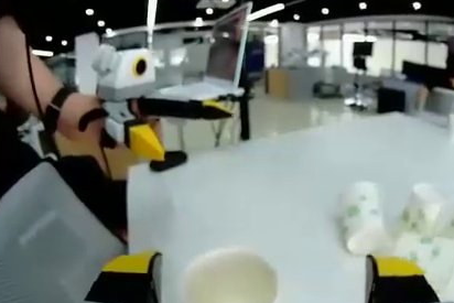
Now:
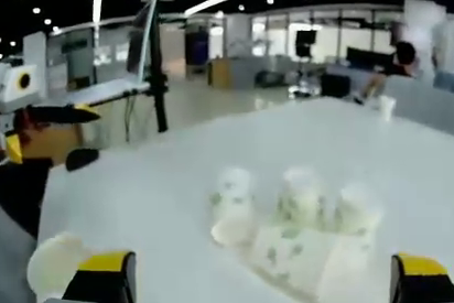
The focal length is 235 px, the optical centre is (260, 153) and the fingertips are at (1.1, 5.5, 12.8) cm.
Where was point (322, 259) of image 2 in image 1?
[453, 261]
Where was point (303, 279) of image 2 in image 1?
[437, 278]
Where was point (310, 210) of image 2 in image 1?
[434, 221]
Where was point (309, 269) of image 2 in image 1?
[444, 270]
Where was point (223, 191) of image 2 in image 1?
[359, 203]
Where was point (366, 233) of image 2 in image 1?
out of view
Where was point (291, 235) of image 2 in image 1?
[427, 241]
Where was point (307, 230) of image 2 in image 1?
[436, 237]
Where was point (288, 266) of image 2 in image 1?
[428, 267]
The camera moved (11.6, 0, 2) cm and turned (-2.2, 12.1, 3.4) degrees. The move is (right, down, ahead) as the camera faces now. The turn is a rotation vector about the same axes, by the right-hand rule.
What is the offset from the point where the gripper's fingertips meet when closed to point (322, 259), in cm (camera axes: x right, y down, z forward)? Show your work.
In image 1: (453, 261)
Lens distortion: too large to triangulate
Depth by eye ~ 18.6 cm
Right of the camera ~ 5.4 cm
Down from the camera ~ 9.3 cm
Offset = (right, down, depth) - fingertips = (5.4, 9.3, 18.6) - (1.1, 5.5, 12.8) = (4.3, 3.8, 5.8) cm
Between the fingers? no
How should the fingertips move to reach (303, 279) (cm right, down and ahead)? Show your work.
In image 1: (437, 278)
Lens distortion: too large to triangulate
Depth by eye ~ 18.9 cm
Right of the camera ~ 3.9 cm
Down from the camera ~ 11.4 cm
Offset = (right, down, depth) - fingertips = (3.9, 11.4, 18.9) - (1.1, 5.5, 12.8) = (2.8, 5.9, 6.1) cm
Between the fingers? no
